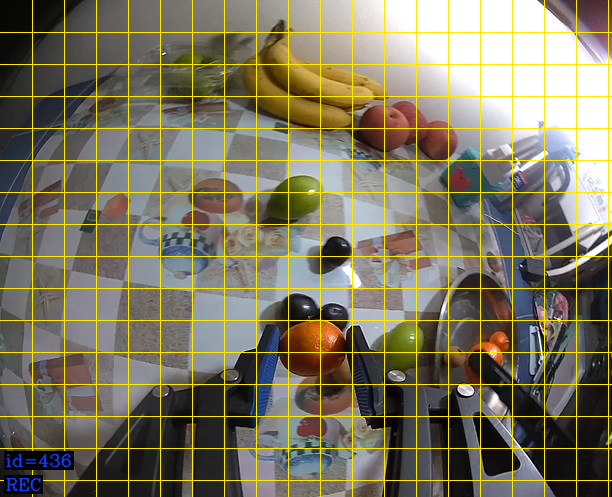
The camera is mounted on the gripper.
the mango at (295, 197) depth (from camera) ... 19.3 cm.
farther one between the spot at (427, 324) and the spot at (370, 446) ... The spot at (427, 324).
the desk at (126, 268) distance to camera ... 15.4 cm.
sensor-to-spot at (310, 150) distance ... 25.8 cm.
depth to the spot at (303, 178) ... 19.8 cm.
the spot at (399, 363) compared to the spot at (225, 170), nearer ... The spot at (399, 363).
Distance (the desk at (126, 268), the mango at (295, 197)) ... 15.9 cm.
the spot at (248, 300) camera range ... 18.3 cm.
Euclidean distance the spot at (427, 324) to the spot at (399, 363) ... 8.3 cm.
